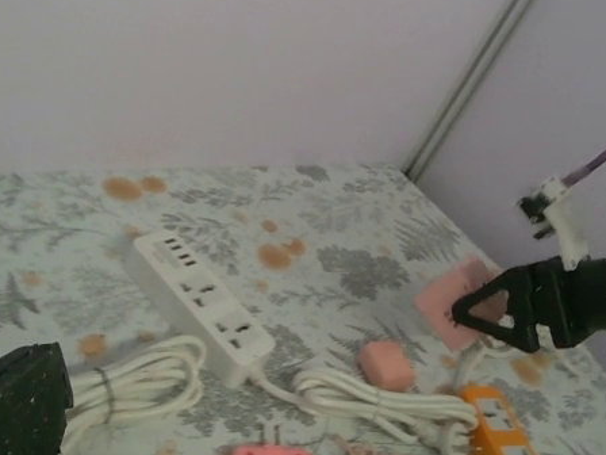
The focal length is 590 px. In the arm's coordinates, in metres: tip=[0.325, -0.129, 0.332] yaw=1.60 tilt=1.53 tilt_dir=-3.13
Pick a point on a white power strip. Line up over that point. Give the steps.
White power strip: at (185, 289)
Where the gripper would land: below the picture
Offset right in the picture ≈ -0.005 m
Offset up in the picture ≈ 0.334 m
Picture right, in the arm's axes = (cos(yaw), sin(yaw)) = (cos(1.60), sin(1.60)) = (-0.029, 1.000)
Picture up, in the arm's axes = (-sin(yaw), cos(yaw)) = (-1.000, -0.029)
Move = offset right · picture right + offset up · picture up = -0.005 · (-0.029, 1.000) + 0.334 · (-1.000, -0.029) = (-0.334, -0.015) m
Target = tip + move = (0.325, -0.129) + (-0.334, -0.015) = (-0.009, -0.144) m
Distance to move = √((-0.334)² + (-0.015)²) = 0.334 m
Already lined up (within 0.02 m)? 0.334 ≥ 0.02, so no
